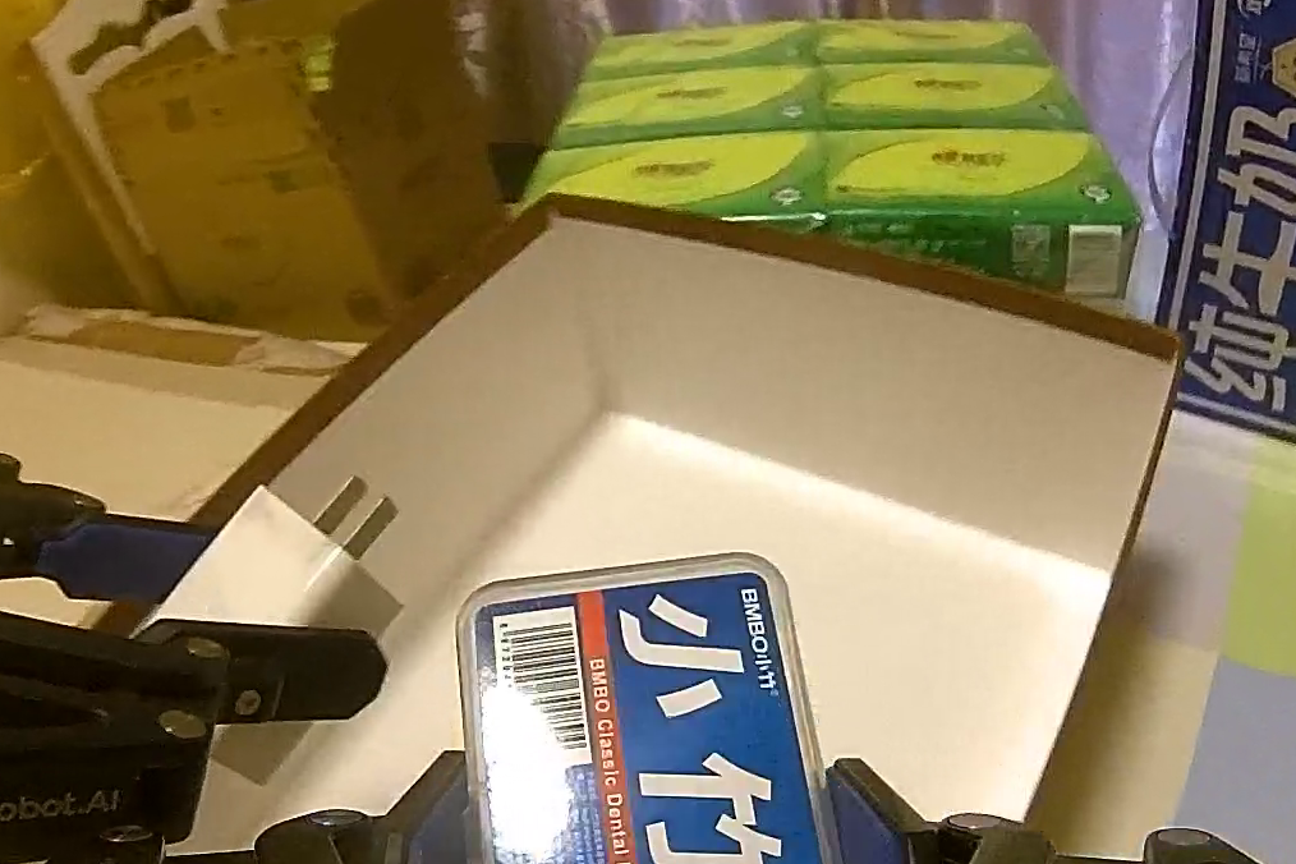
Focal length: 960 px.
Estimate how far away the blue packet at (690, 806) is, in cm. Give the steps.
True span ≈ 4.6 cm
Edge pixels: (476, 826), (823, 795)
Span in pixels = √((823 − 476)² + (826 − 795)²) = 348 px
Depth = focal length × true span / span in pixels = 960 × 4.6 / 348 = 12.7 cm
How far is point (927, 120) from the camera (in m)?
0.40
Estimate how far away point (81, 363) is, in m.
1.13
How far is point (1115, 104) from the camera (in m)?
1.14
